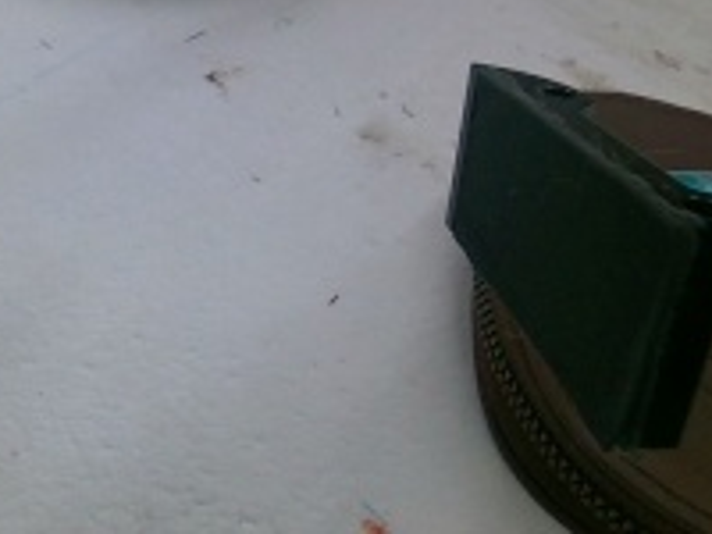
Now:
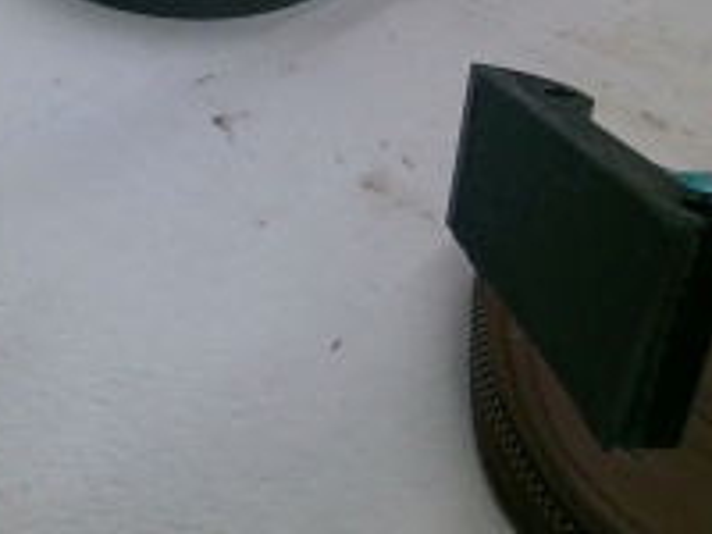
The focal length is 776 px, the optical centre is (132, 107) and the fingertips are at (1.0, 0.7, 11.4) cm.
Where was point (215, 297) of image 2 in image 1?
[208, 255]
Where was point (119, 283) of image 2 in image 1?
[109, 245]
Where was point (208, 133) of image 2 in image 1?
[201, 90]
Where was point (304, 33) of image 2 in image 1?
out of view
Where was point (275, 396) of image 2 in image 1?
[271, 354]
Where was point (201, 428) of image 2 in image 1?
[194, 389]
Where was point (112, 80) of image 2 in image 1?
[102, 40]
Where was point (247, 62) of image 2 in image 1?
[241, 16]
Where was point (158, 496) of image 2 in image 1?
[150, 458]
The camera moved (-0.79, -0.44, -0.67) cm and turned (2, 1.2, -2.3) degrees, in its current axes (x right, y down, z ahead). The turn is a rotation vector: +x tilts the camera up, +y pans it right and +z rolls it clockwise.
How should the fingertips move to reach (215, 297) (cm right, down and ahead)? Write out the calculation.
Same point in image 1: (208, 255)
Lens distortion: small
Corrected for the turn = (208, 255) rotated by (-2, -1.2, 2.3) degrees = (186, 286)
Shift in x = 186 - 215 = -29 px
Pixels from centre = 186 - 132 = 54 px
Depth = (focal length * move right - pixels from centre * move ahead) / shift = (776 * (-0.79) - 54 * (-0.67)) / (-29) = (-613.04 - (-36.18)) / (-29) = -576.86 / (-29) = 19.9 cm
Right of the camera = (x - centre x) * depth / focal length = (215 - 132) * 19.9 / 776 = 2.1 cm
Down from the camera = (y - centre y) * depth / focal length = (297 - 107) * 19.9 / 776 = 4.9 cm
From the fingertips = (right, down, depth) - fingertips = (2.1, 4.9, 19.9) - (1.0, 0.7, 11.4) = (1.1, 4.2, 8.5) cm
Between the fingers? no
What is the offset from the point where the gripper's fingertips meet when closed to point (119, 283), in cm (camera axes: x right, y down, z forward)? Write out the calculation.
Same point in image 1: (109, 245)
Lens distortion: small
Corrected for the turn = (109, 245) rotated by (-2, -1.2, 2.3) degrees = (86, 272)
Shift in x = 86 - 119 = -33 px
Pixels from centre = 86 - 132 = -46 px
Depth = (focal length * move right - pixels from centre * move ahead) / shift = (776 * (-0.79) - (-46) * (-0.67)) / (-33) = (-613.04 - 30.82) / (-33) = -643.86 / (-33) = 19.5 cm
Right of the camera = (x - centre x) * depth / focal length = (119 - 132) * 19.5 / 776 = -0.3 cm
Down from the camera = (y - centre y) * depth / focal length = (283 - 107) * 19.5 / 776 = 4.4 cm
From the fingertips = (right, down, depth) - fingertips = (-0.3, 4.4, 19.5) - (1.0, 0.7, 11.4) = (-1.3, 3.7, 8.1) cm
Between the fingers? no
